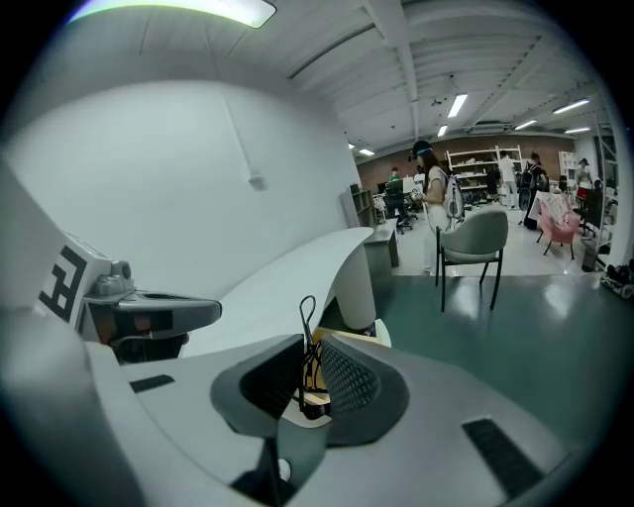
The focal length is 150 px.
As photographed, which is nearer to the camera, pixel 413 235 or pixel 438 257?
pixel 438 257

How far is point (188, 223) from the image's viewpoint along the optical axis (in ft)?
1.98

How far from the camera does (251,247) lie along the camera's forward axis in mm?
869

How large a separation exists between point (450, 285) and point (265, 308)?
160.2cm

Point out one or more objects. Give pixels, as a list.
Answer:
- black binder clip [308, 345]

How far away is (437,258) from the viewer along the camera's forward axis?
1058mm

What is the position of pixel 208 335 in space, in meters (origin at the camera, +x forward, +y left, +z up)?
(0.430, 0.365, -0.257)

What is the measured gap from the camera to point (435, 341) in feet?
2.59

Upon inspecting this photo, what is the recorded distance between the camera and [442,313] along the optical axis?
94.3cm

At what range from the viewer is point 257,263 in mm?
899

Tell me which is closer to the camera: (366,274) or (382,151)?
(366,274)

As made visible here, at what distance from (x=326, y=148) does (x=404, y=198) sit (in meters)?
2.74

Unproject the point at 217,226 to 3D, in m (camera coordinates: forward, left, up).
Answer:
(0.716, 0.515, 0.188)

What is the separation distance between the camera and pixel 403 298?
4.171ft

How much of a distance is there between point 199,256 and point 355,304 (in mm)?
1012

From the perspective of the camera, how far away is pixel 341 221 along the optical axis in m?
1.69

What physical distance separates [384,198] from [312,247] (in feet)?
10.58

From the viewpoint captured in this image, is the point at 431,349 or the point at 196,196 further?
the point at 431,349
